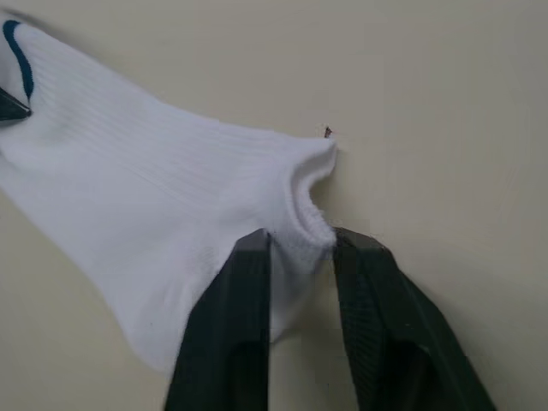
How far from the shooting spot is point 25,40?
153mm

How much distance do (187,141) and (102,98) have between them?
5.5cm

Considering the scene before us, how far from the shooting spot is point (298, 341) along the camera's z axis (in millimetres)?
91

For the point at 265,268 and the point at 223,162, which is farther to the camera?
the point at 223,162

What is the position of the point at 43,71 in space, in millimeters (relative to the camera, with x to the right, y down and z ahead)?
(-108, -62, 155)

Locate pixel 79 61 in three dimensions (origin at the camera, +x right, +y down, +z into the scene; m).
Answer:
(-0.090, -0.066, 0.153)

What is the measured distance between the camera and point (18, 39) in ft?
0.505

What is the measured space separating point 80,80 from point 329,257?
14.3 cm

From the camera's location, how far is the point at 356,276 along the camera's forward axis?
0.233 feet

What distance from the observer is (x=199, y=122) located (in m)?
0.134

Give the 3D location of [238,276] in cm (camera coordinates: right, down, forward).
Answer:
(-0.7, 1.5, 6.8)

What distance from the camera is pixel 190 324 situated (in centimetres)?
6.2

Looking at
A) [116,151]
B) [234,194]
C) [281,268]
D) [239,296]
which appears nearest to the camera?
[239,296]

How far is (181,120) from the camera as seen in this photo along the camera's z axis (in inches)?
5.45

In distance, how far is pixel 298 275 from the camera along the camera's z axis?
0.285 ft

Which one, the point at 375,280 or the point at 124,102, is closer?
the point at 375,280

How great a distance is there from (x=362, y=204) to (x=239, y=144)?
0.049m

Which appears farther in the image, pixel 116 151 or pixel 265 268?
pixel 116 151

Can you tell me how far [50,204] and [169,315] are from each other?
0.082 meters

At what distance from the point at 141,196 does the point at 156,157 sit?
17mm

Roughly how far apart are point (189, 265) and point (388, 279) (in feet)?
0.205

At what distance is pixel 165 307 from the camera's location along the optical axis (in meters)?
0.101

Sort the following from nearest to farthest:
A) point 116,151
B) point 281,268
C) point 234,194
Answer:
point 281,268, point 234,194, point 116,151
